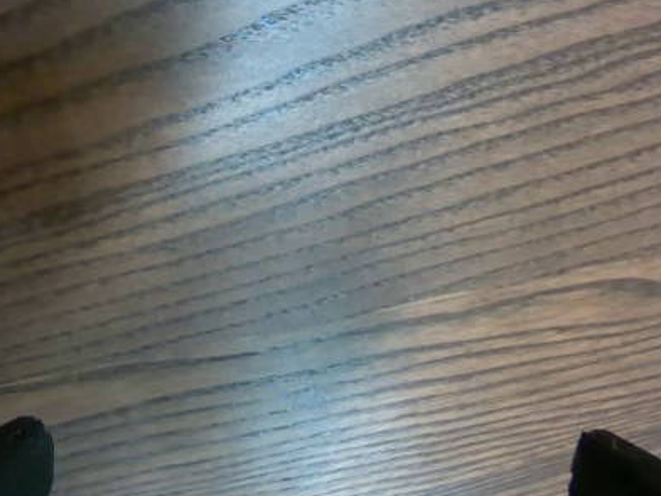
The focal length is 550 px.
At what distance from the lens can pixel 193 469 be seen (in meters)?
0.158

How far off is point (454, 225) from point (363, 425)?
0.223ft

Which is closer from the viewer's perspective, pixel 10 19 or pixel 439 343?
pixel 10 19

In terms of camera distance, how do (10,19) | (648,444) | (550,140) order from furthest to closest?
(648,444), (550,140), (10,19)

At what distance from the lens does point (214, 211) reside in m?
0.137

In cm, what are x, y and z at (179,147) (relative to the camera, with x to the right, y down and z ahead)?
(-3.6, -2.4, 13.0)

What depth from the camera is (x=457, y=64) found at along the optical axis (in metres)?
0.143

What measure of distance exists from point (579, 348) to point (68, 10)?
0.178 m

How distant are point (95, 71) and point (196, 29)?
24 mm

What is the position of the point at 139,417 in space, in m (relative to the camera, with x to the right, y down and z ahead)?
(-0.053, 0.047, 0.148)

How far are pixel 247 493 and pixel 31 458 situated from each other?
9.2cm

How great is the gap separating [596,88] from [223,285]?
11.8 cm

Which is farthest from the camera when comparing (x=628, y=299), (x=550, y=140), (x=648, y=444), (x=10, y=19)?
(x=648, y=444)

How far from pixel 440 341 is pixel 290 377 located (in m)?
0.047

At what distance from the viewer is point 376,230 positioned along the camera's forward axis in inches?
5.94

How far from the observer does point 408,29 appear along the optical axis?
0.137 meters

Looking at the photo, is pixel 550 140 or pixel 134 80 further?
pixel 550 140

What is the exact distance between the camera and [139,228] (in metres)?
0.133

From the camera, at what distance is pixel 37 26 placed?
0.114 metres

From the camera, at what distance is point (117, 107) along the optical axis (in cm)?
12.3

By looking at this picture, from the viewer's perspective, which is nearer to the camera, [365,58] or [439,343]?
[365,58]

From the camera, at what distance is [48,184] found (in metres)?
0.124

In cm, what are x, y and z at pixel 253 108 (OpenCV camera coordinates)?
(-1.9, -3.3, 13.2)
